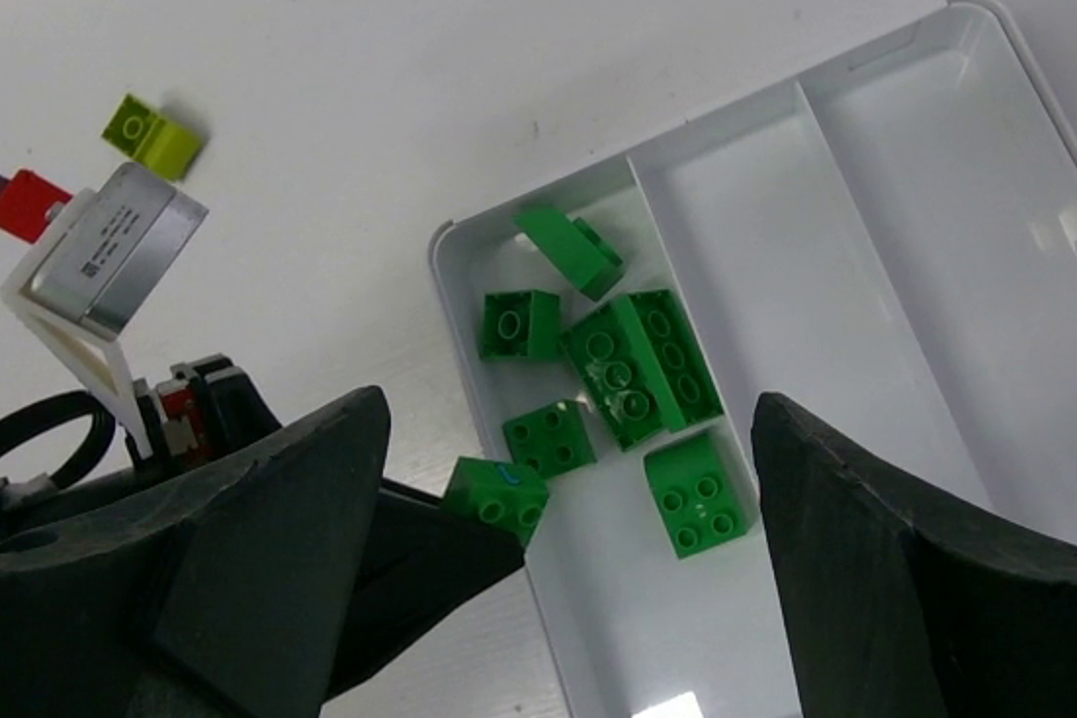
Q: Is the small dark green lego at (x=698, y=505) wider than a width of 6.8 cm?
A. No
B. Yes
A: A
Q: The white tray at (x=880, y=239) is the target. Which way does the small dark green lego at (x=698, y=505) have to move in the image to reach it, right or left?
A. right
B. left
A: A
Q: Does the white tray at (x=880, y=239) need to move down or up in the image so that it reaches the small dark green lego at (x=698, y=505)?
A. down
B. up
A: A
